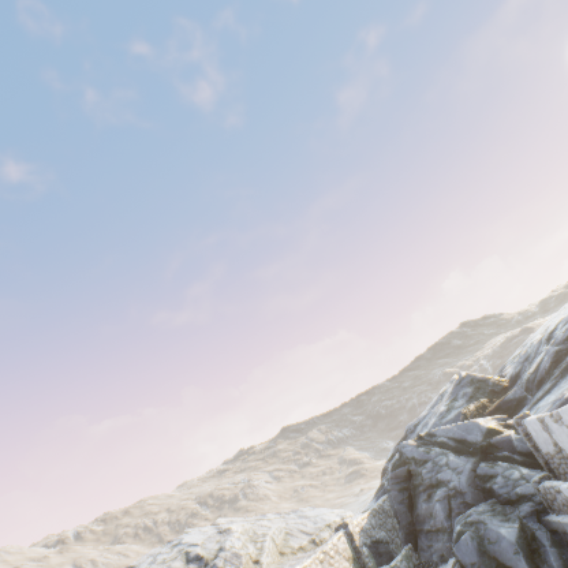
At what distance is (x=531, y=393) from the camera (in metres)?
26.0

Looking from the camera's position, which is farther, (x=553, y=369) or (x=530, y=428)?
(x=553, y=369)

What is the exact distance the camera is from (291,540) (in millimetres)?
26549

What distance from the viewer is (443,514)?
19537mm

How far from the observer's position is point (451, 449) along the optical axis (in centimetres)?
2165

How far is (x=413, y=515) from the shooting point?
22172 millimetres

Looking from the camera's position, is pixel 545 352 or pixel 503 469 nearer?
pixel 503 469

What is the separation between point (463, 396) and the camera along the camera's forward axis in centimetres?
2778

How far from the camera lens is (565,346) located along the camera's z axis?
25394 millimetres

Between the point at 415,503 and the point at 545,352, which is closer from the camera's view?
the point at 415,503

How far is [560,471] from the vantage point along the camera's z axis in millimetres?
16488

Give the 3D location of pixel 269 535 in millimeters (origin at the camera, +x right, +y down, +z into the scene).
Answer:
(-514, 13400, 26068)

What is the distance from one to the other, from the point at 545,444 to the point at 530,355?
14.3m

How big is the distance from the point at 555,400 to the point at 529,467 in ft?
14.2

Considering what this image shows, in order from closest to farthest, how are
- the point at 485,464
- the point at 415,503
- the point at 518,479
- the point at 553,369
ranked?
1. the point at 518,479
2. the point at 485,464
3. the point at 415,503
4. the point at 553,369

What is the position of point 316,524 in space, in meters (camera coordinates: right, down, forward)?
(2.16, 13.89, 27.84)

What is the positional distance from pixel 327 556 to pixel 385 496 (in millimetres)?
8105

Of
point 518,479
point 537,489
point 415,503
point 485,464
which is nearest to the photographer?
point 537,489

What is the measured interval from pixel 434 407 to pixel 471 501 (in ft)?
38.8

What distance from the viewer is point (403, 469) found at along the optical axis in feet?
74.6

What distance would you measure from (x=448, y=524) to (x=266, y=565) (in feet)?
29.2

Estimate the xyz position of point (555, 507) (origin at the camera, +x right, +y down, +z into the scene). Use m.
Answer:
(9.97, 8.00, 16.15)

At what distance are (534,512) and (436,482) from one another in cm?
426
